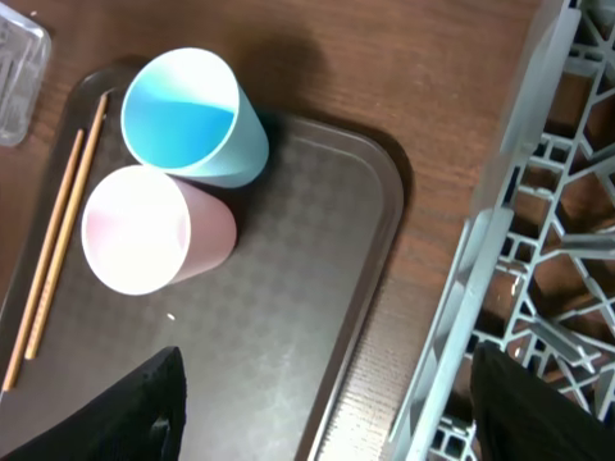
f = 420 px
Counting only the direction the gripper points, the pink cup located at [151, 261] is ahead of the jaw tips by 5.9 inches.
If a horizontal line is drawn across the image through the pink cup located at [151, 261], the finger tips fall below it.
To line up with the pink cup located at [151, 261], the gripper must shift left.
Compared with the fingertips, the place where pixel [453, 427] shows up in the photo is lower.
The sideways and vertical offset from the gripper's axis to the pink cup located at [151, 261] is 4.4 inches to the left and 2.1 inches down.
